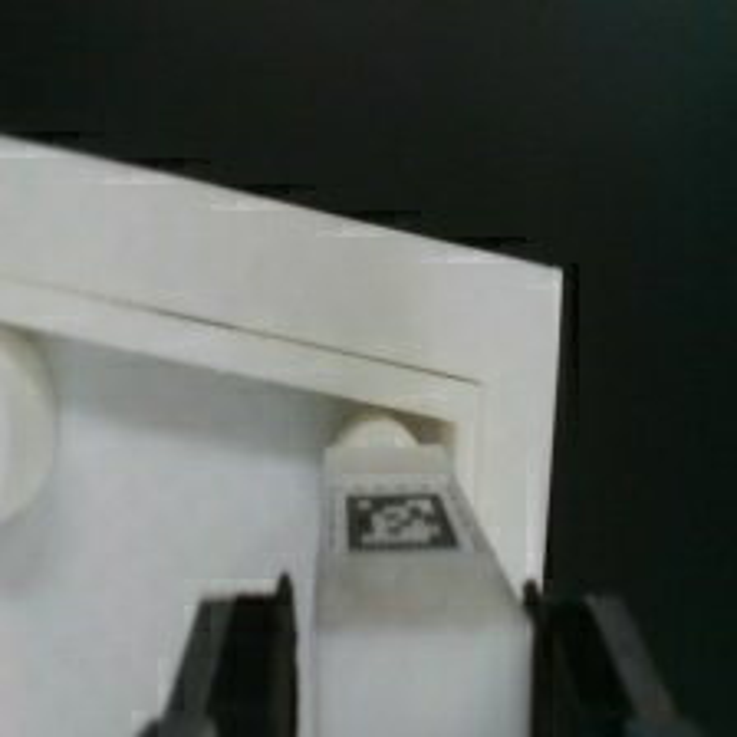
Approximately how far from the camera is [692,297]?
0.18m

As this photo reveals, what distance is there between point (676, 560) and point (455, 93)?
11.7 centimetres

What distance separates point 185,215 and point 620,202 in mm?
138

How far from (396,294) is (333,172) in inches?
1.58

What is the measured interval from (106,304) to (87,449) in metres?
0.04

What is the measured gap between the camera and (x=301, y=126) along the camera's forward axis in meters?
0.17

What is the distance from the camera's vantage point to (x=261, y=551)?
0.547 ft

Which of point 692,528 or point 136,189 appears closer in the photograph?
point 136,189

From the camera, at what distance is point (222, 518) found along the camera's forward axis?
0.543ft

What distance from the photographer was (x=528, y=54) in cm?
17.2

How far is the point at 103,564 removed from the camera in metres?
0.16

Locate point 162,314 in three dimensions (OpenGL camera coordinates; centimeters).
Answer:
(-5.6, 0.7, -13.7)

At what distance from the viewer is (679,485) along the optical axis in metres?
0.18

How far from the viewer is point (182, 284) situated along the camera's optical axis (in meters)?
0.14

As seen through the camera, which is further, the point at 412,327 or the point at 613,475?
the point at 613,475

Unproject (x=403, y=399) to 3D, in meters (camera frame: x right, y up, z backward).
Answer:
(0.008, -0.006, -0.143)

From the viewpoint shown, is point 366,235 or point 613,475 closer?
point 366,235

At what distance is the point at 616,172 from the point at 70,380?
18.0cm

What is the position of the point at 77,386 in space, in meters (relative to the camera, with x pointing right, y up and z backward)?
(-0.091, -0.004, -0.161)

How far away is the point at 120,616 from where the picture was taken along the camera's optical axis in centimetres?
16.4

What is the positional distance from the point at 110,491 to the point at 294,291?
2.87 inches
